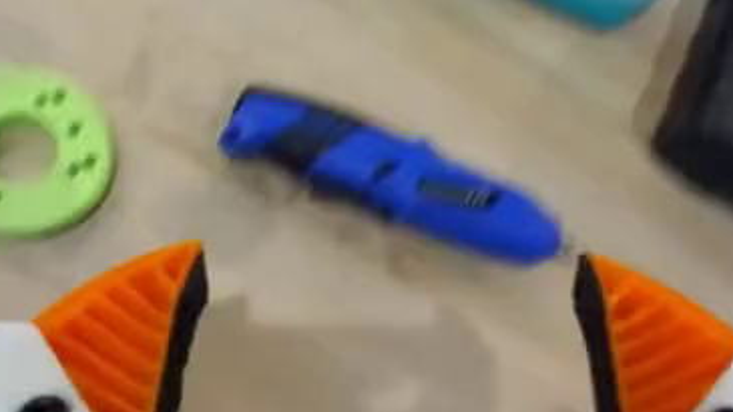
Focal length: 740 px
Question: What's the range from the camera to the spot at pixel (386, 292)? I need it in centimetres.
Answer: ~43.2 centimetres.

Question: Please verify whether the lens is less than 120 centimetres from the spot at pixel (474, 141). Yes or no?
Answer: Yes.

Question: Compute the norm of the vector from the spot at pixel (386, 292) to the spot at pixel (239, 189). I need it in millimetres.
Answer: ~104 millimetres.

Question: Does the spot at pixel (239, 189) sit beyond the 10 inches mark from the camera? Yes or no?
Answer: Yes.

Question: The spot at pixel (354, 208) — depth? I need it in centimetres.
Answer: ~43.3 centimetres.

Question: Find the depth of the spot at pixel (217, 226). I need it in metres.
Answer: ~0.412 metres.

